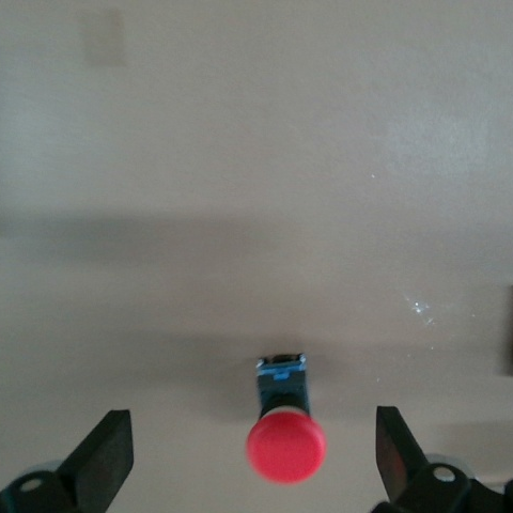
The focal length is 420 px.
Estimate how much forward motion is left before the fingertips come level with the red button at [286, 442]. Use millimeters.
31
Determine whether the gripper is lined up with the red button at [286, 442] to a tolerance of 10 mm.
no
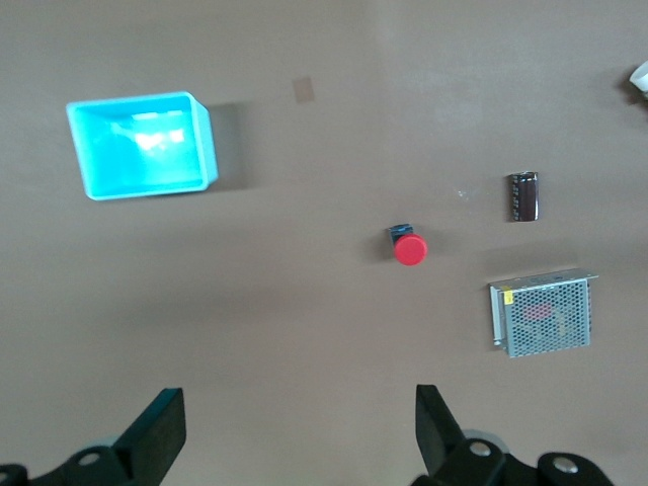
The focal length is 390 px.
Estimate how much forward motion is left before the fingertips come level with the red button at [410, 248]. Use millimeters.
304
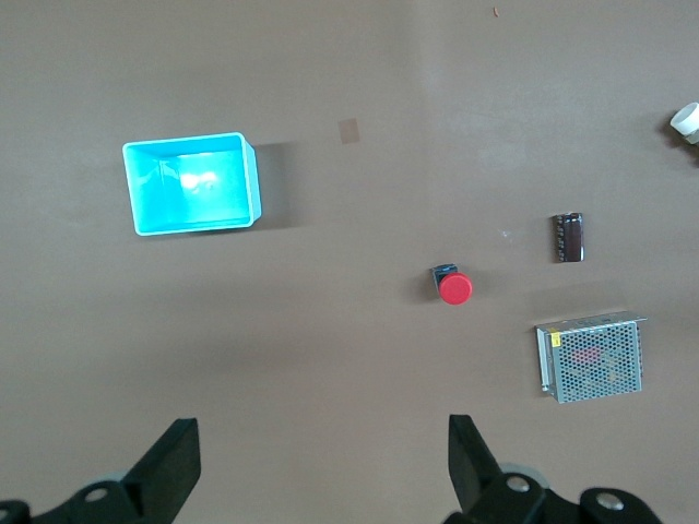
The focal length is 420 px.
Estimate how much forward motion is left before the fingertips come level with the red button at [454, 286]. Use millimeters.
336
